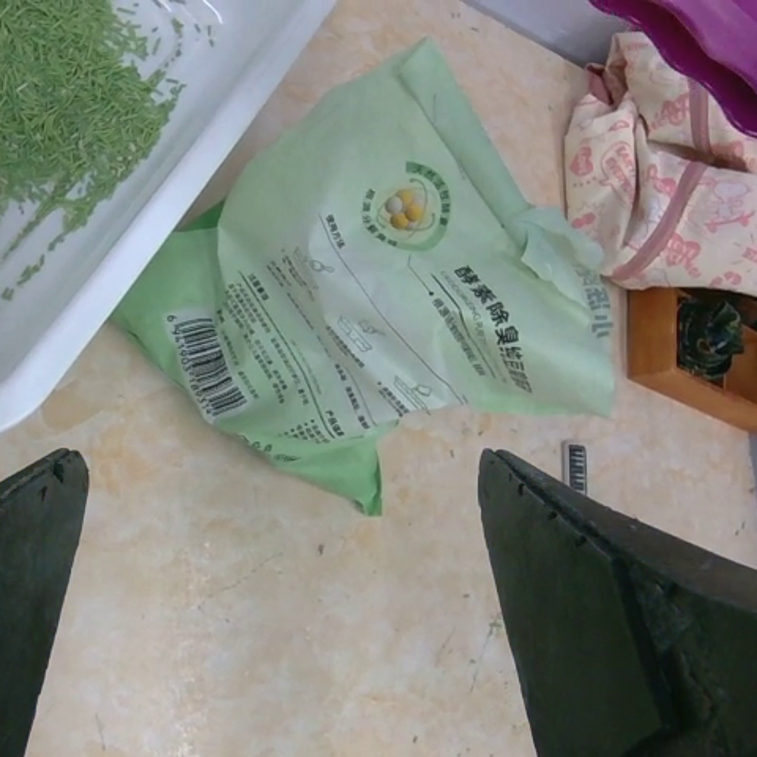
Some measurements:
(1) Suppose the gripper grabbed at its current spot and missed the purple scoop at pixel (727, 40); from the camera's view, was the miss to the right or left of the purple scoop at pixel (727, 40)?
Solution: left
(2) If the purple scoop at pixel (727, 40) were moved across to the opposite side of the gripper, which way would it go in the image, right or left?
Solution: left
